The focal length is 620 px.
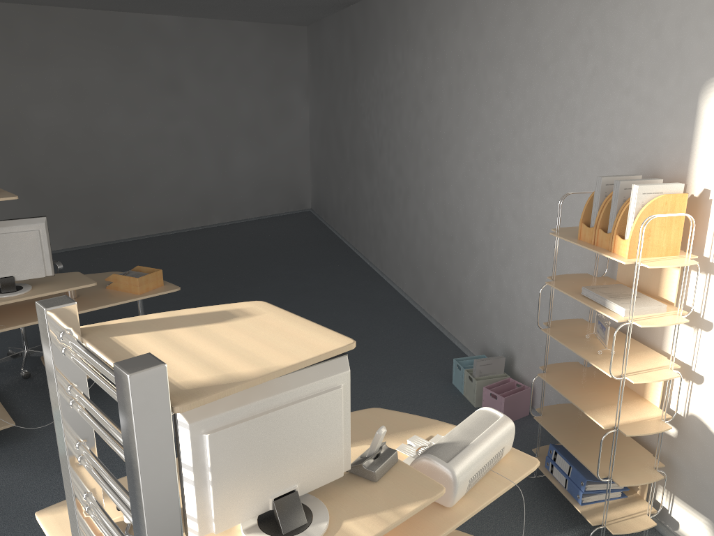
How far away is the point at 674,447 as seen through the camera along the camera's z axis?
2870mm

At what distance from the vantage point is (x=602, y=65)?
3143mm

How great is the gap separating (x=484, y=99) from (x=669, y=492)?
9.01 ft

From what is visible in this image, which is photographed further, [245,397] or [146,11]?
[146,11]

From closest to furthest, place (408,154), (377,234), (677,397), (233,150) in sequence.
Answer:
1. (677,397)
2. (408,154)
3. (377,234)
4. (233,150)

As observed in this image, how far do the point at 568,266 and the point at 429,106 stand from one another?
2.34 metres

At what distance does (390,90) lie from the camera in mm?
6303

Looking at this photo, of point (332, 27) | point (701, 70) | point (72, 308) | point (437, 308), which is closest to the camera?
point (72, 308)

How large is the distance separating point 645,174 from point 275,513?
229cm

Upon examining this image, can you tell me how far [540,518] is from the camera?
3.06 metres

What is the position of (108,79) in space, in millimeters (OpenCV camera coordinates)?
(-3231, -2442, 8037)

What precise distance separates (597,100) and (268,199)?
292 inches

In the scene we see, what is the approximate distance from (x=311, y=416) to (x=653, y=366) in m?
1.73

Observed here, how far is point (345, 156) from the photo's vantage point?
823cm

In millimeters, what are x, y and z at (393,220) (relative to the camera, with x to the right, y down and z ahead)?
(386, -504, 6520)

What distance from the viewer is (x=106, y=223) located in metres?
8.40

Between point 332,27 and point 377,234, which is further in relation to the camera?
point 332,27

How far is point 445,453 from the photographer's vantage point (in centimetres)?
206

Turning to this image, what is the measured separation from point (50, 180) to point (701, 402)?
7.61m

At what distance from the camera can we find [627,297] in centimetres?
271

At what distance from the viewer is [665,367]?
8.82 feet

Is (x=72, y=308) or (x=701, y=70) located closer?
(x=72, y=308)

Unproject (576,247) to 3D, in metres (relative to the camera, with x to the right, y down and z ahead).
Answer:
(1.24, -0.12, 3.47)
